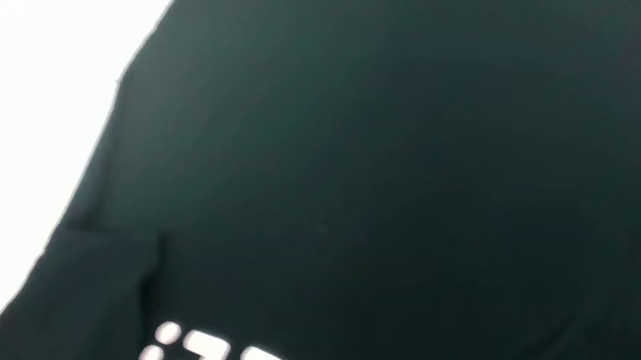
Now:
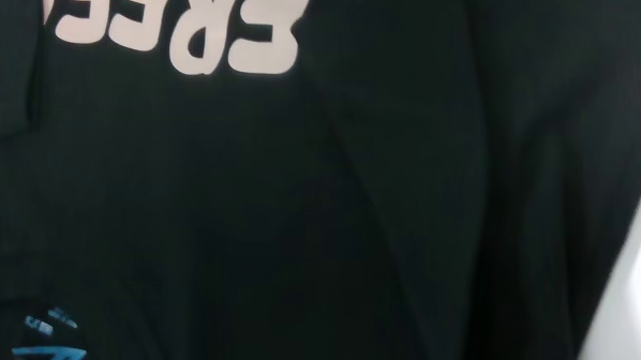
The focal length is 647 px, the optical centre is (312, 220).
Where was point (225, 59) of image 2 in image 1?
out of view
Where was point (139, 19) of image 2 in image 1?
out of view
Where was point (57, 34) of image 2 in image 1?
out of view
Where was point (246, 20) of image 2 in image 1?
out of view
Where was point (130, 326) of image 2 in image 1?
out of view
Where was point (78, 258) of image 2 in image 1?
out of view
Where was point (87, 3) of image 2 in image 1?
out of view
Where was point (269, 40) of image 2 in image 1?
out of view
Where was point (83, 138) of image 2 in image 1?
out of view
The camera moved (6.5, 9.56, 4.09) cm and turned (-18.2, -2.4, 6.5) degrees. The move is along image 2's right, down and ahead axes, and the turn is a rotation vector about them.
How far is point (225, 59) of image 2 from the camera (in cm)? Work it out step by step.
Same point in image 1: out of view, so can't triangulate
Depth ≈ 28.2 cm
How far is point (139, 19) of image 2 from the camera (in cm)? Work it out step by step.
Same point in image 1: out of view, so can't triangulate
Depth ≈ 31.5 cm
